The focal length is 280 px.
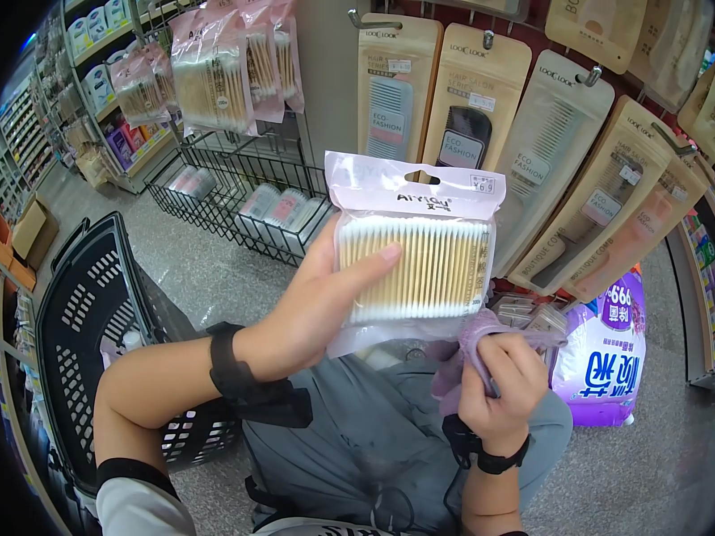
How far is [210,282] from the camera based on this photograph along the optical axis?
75.6cm

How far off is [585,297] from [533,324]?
0.117 m

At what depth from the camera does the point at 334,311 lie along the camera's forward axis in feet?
0.537

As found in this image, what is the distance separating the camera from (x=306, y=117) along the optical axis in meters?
0.310

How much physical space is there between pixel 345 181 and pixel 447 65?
0.129 meters

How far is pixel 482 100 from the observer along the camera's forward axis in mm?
172

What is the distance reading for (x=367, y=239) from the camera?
18.6 centimetres

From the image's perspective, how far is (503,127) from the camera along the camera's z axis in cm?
18.0

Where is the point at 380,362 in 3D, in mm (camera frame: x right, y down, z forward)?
(44, 192, 532)

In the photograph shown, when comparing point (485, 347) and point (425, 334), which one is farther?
point (425, 334)

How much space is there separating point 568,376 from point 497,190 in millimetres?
484

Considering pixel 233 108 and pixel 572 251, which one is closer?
pixel 233 108

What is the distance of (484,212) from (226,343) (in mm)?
220

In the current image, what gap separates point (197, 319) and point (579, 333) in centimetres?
97.9

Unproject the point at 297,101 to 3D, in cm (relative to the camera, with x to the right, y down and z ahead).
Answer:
(-7.3, -19.0, 26.8)

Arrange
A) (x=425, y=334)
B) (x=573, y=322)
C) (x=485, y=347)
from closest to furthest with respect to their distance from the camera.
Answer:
(x=485, y=347), (x=425, y=334), (x=573, y=322)

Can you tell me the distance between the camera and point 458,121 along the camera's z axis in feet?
0.729

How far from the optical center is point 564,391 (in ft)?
1.354

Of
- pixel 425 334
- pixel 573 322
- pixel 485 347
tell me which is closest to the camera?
pixel 485 347

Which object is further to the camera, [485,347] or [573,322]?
[573,322]

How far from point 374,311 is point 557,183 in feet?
0.667

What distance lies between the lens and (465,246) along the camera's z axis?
0.195 meters

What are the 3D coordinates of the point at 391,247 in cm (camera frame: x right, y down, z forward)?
(2.3, -1.4, 18.3)
